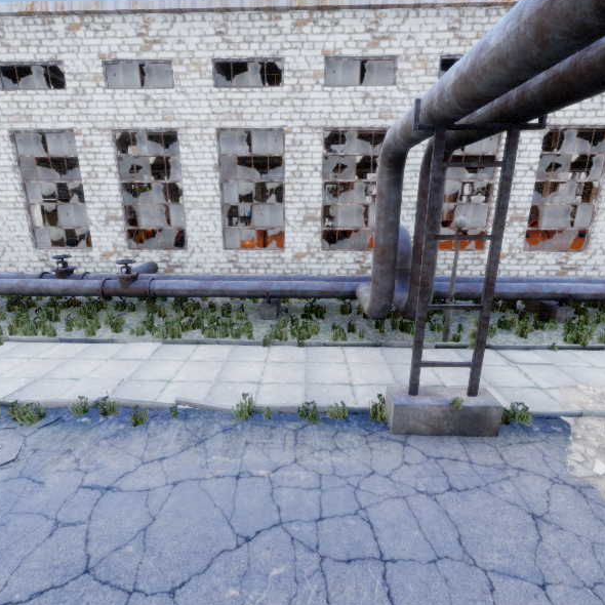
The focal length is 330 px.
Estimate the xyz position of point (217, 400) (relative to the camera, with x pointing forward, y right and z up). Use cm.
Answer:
(656, -169, -195)

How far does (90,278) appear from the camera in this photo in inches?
473

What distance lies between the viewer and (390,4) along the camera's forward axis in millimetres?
12081

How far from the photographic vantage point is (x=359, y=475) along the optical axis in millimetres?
4790

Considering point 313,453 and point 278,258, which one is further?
point 278,258

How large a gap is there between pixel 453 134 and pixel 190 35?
40.7 ft

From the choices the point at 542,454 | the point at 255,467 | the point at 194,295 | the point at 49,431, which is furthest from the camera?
the point at 194,295

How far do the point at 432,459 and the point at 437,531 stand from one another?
3.98 ft

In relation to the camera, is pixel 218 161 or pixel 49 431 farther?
pixel 218 161

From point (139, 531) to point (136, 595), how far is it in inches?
28.2

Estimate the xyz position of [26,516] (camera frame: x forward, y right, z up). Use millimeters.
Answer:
(4081, -3451, -2663)

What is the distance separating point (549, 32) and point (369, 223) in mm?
26845

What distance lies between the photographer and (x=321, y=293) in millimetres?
10909

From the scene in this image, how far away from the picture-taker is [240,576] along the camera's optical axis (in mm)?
3469

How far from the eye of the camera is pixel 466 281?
11.8m

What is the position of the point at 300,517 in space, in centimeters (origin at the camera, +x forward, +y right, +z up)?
(414, -2, -267)

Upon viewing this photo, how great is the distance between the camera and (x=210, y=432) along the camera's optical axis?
564 cm

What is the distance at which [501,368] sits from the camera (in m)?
7.97

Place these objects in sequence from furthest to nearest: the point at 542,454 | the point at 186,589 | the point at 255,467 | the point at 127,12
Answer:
the point at 127,12
the point at 542,454
the point at 255,467
the point at 186,589

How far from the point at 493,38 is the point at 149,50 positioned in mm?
14882

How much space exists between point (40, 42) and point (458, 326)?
756 inches

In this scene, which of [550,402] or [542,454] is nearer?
[542,454]

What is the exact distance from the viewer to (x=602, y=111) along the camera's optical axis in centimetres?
1322
